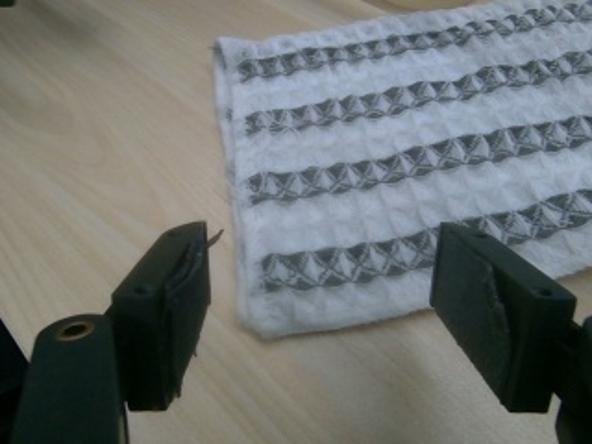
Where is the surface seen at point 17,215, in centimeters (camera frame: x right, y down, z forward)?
(-11.6, -0.3, 16.3)

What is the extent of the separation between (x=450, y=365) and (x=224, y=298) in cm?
7.6

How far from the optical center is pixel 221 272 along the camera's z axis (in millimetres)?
145

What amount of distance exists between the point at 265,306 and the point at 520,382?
8.1 cm

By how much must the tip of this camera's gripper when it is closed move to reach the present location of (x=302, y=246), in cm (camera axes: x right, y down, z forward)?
(-0.3, 0.2, 3.2)

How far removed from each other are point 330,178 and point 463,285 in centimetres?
8.2

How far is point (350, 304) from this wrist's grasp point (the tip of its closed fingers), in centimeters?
3.2

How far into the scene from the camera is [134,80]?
20.0 cm

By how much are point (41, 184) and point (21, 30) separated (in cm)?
12.4

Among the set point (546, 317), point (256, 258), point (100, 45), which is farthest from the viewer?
point (100, 45)

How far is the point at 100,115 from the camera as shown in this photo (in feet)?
0.620

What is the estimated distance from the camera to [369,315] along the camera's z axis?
0.433 feet

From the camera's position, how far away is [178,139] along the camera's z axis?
178mm

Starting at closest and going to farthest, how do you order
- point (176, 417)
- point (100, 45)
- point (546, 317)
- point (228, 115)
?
point (546, 317), point (176, 417), point (228, 115), point (100, 45)

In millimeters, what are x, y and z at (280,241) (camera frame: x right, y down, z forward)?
(-6, 7, 146)

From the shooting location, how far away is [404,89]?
0.179 m

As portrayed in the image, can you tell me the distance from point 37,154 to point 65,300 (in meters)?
0.078

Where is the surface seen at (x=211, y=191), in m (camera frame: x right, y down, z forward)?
(-0.034, -0.012, 0.163)

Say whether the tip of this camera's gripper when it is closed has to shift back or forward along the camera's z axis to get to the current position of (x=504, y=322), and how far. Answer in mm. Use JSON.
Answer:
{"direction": "back", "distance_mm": 40}

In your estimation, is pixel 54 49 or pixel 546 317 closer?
pixel 546 317

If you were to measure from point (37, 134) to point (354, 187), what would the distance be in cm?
15.0

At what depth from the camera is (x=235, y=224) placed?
15.3 centimetres

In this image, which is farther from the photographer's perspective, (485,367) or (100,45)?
(100,45)

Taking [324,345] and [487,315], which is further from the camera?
[324,345]

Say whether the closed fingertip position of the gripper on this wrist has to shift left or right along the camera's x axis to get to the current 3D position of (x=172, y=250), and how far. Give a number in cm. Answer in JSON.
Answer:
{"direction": "left", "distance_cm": 3.1}

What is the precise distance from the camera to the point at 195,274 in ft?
0.269

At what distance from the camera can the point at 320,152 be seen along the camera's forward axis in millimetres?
166
